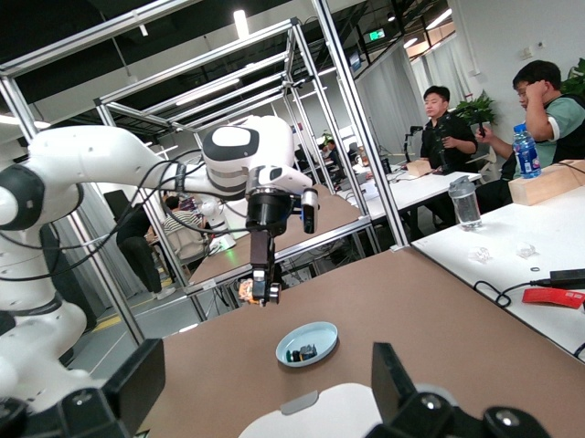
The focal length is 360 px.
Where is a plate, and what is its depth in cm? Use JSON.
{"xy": [320, 333], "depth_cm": 100.8}
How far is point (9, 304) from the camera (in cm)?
63.5
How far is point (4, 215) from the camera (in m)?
0.534
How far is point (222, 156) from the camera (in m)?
0.619
